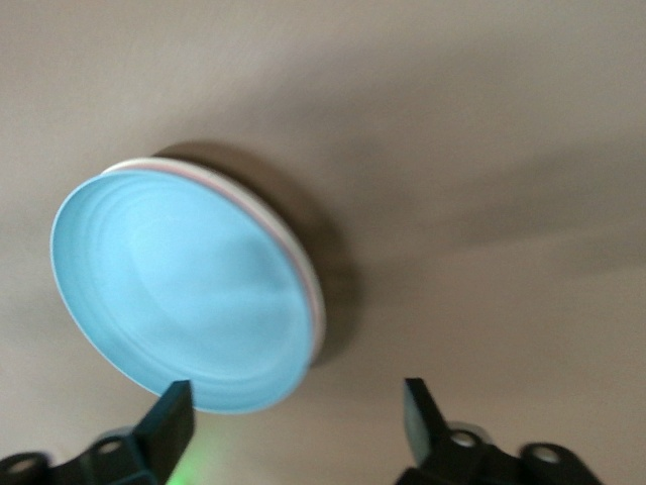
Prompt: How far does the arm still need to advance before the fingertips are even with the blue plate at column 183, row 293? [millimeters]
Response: 129 mm

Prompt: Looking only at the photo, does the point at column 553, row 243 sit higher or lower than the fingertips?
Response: higher

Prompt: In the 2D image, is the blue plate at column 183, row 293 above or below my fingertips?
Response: above

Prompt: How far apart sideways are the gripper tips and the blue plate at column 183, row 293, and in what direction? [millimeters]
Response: 94 mm left

